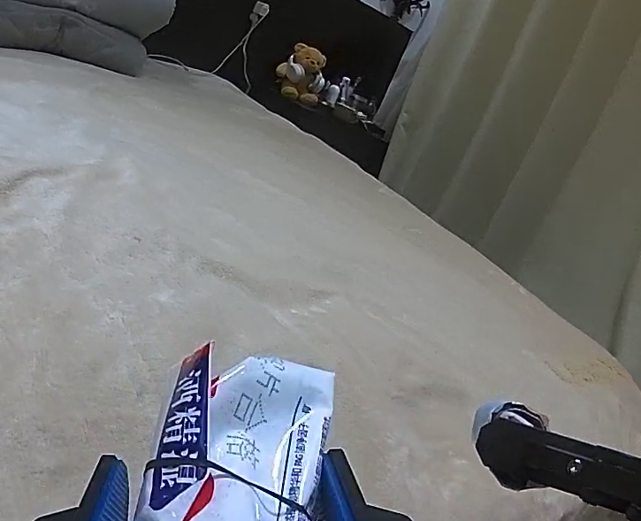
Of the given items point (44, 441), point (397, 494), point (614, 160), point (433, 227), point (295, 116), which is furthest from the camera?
point (295, 116)

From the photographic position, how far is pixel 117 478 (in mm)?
94

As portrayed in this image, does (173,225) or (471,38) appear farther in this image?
(471,38)

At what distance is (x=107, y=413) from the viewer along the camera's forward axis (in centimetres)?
25.9

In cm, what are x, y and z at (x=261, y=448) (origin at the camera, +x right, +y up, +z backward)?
(-1.1, -3.8, -10.4)

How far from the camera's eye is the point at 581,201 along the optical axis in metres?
1.464

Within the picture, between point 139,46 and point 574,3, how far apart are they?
150.3 cm

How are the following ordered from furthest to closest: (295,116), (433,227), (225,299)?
(295,116) → (433,227) → (225,299)

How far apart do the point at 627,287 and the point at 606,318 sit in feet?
0.332

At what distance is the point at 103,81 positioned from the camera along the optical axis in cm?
115.4

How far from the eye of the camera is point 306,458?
0.355ft

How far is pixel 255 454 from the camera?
0.103 meters

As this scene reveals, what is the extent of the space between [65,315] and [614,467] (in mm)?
303

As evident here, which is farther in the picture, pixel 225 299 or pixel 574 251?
pixel 574 251

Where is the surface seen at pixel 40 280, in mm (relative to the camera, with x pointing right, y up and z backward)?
(-185, -10, -330)

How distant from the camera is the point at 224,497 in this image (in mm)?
92

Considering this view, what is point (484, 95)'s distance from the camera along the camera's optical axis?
2035 mm

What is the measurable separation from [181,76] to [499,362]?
152.1 centimetres

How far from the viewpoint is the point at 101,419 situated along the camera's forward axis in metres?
0.255

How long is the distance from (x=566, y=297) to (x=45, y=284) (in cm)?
139.9

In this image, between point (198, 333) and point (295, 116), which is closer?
point (198, 333)

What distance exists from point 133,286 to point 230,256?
13.2cm

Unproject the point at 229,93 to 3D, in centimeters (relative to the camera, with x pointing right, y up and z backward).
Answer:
(-28.0, 55.1, -171.3)
